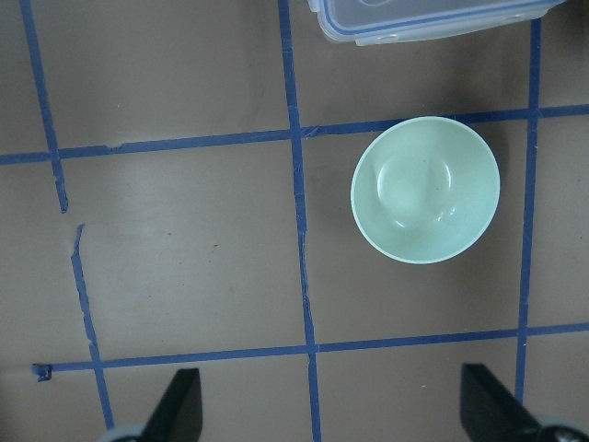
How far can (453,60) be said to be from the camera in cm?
41.6

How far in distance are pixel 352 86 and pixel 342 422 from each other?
38.4 cm

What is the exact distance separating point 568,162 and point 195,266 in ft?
1.329

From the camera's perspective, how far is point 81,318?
48.0 centimetres

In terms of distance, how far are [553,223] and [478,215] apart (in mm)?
110

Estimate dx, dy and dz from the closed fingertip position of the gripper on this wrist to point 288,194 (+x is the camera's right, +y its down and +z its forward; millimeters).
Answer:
(-20, -85, 287)

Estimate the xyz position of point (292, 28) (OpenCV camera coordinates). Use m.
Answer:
(-0.004, -0.184, 0.408)

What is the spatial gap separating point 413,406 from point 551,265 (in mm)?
224

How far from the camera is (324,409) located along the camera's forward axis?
50.8 centimetres

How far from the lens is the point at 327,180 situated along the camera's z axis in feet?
1.456

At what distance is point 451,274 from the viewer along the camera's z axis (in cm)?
46.8

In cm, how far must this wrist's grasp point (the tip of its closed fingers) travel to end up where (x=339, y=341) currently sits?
33.8

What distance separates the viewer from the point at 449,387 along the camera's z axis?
19.69 inches

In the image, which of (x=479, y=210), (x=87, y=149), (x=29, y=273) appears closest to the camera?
(x=479, y=210)

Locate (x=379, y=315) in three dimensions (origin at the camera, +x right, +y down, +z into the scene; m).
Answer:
(0.093, 0.106, 0.479)

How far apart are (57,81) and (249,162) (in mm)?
204

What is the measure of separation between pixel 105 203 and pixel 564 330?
0.525m

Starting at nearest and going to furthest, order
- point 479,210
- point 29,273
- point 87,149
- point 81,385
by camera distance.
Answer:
point 479,210
point 87,149
point 29,273
point 81,385

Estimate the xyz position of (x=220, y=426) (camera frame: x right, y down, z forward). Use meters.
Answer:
(-0.091, 0.247, 0.514)

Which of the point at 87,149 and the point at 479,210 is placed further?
the point at 87,149

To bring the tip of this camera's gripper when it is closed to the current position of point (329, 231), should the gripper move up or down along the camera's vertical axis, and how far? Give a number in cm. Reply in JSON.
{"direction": "up", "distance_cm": 4.6}

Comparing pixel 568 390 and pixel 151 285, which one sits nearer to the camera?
pixel 151 285

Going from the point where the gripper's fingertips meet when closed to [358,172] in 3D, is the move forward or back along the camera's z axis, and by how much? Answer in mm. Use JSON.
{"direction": "forward", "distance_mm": 242}

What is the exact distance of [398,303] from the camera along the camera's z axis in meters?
0.476

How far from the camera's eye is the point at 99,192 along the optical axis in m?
0.446

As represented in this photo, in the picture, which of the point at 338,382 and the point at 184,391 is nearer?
the point at 184,391

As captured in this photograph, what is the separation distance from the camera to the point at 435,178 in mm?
437
